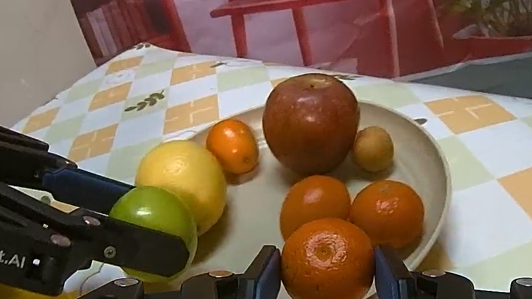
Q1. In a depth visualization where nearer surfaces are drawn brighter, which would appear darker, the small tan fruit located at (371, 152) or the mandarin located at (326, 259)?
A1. The small tan fruit

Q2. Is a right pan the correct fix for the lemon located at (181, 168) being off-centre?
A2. No

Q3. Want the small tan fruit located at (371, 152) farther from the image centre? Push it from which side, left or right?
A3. Left

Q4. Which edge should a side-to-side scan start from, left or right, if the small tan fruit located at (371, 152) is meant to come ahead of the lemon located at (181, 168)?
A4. Right

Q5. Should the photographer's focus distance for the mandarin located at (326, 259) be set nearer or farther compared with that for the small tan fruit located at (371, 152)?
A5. Nearer

